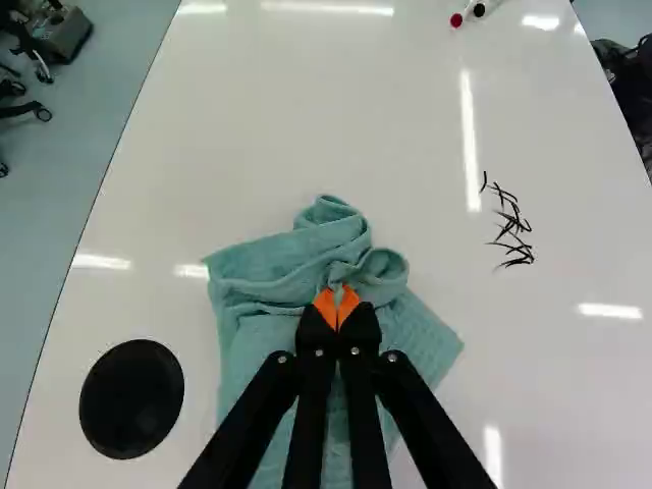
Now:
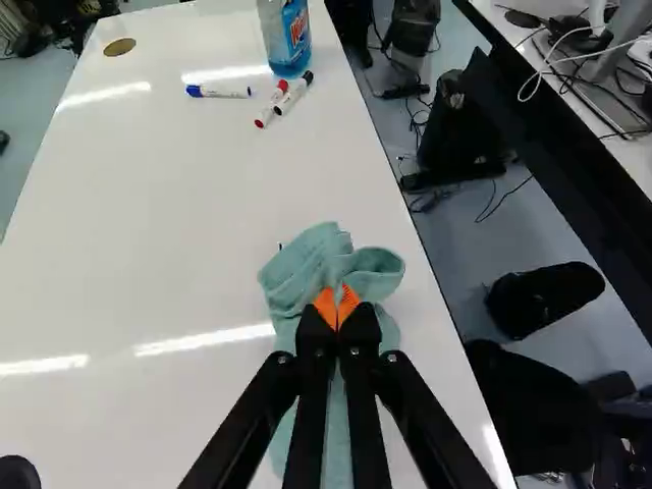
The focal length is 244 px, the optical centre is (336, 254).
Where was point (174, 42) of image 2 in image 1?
out of view
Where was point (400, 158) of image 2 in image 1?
hidden
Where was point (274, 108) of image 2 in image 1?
[476, 5]
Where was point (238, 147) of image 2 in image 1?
[428, 43]
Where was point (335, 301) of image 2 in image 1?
moved
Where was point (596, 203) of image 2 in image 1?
out of view
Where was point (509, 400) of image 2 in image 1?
hidden
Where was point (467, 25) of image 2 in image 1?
[604, 0]
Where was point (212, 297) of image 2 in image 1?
[401, 214]
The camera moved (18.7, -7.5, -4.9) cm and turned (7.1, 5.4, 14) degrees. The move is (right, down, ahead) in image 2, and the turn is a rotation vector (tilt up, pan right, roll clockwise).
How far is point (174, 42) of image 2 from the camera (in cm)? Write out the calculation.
Same point in image 1: out of view, so can't triangulate
Depth by eye ≈ 54.4 cm
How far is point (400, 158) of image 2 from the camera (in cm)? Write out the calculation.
Same point in image 1: hidden, so can't triangulate
Depth by eye ≈ 143.1 cm
